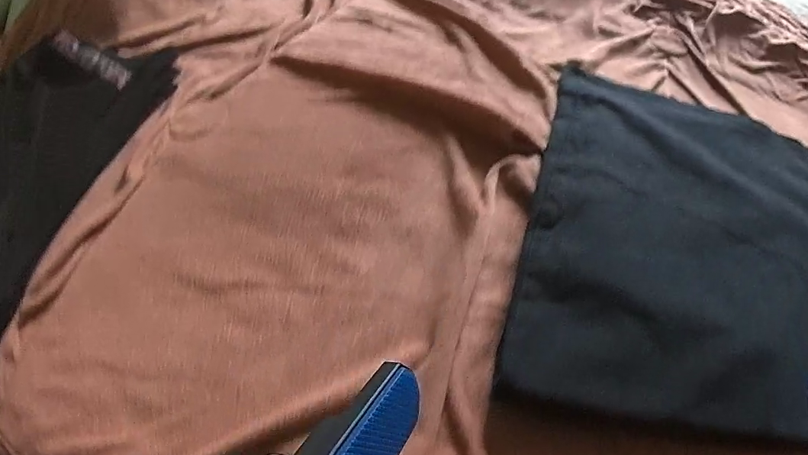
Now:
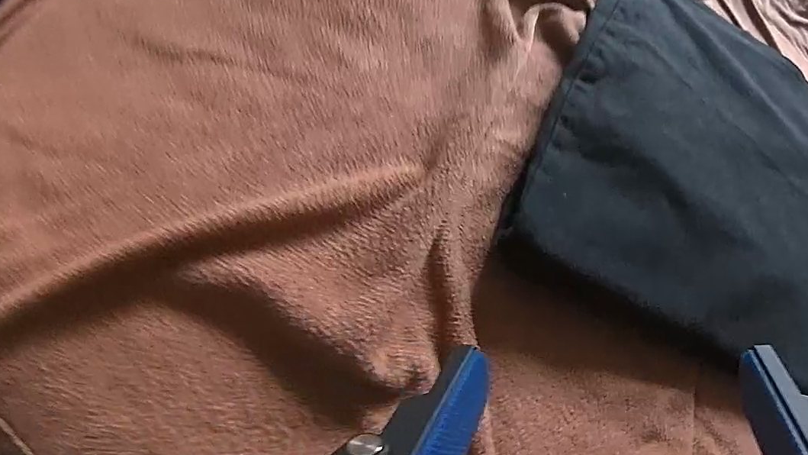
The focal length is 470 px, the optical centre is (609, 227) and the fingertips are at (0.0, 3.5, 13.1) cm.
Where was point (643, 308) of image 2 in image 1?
[617, 417]
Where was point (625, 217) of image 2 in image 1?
[592, 345]
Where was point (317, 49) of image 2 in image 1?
[324, 261]
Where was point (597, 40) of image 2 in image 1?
[550, 184]
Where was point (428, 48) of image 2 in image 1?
[411, 237]
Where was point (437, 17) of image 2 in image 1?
[413, 205]
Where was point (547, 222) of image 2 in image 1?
[525, 368]
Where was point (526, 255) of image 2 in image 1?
[515, 396]
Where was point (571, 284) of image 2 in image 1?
[556, 409]
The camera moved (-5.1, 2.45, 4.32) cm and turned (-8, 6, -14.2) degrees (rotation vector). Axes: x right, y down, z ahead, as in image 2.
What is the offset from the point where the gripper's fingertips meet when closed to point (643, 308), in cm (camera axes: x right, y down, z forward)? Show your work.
In image 1: (617, 417)
Lens distortion: small
Without the rotation = (617, 417) rotated by (8, -6, 14.2) degrees = (531, 337)
Disparity in x = 531 - 643 = -112 px
Pixels from centre = 531 - 609 = -78 px
Depth = (focal length × move right - pixels from centre × move ahead) / disparity = (470 × (-5.1) - (-78) × 4.32) / (-112) = (-2397 - (-336.96)) / (-112) = -2060.04 / (-112) = 18.4 cm
Right of the camera = (x - centre x) × depth / focal length = (643 - 609) × 18.4 / 470 = 1.3 cm
Down from the camera = (y - centre y) × depth / focal length = (308 - 227) × 18.4 / 470 = 3.2 cm
Offset = (right, down, depth) - fingertips = (1.3, 3.2, 18.4) - (0.0, 3.5, 13.1) = (1.3, -0.3, 5.3) cm
Would closing now pinch that exact spot? no
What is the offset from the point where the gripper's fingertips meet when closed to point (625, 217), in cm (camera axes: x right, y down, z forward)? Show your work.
In image 1: (592, 345)
Lens distortion: small
Without the rotation = (592, 345) rotated by (8, -6, 14.2) degrees = (524, 265)
Disparity in x = 524 - 625 = -101 px
Pixels from centre = 524 - 609 = -85 px
Depth = (focal length × move right - pixels from centre × move ahead) / disparity = (470 × (-5.1) - (-85) × 4.32) / (-101) = (-2397 - (-367.2)) / (-101) = -2029.8 / (-101) = 20.1 cm
Right of the camera = (x - centre x) × depth / focal length = (625 - 609) × 20.1 / 470 = 0.7 cm
Down from the camera = (y - centre y) × depth / focal length = (217 - 227) × 20.1 / 470 = -0.4 cm
Offset = (right, down, depth) - fingertips = (0.7, -0.4, 20.1) - (0.0, 3.5, 13.1) = (0.7, -3.9, 7.0) cm
Would closing now pinch that exact spot? no
